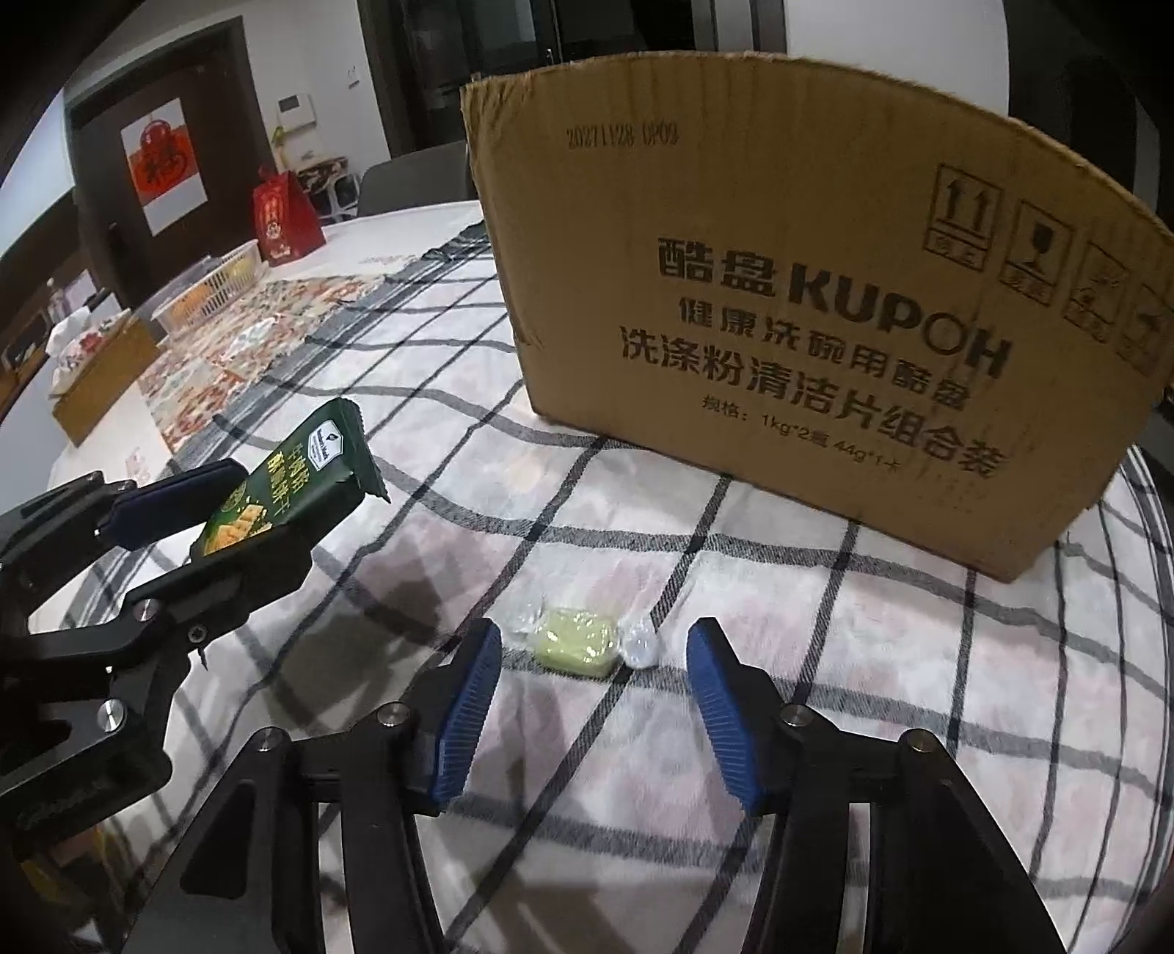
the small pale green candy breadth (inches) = 1.0
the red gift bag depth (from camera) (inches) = 21.3
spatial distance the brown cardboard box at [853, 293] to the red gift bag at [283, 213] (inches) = 35.6
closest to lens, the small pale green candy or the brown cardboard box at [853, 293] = brown cardboard box
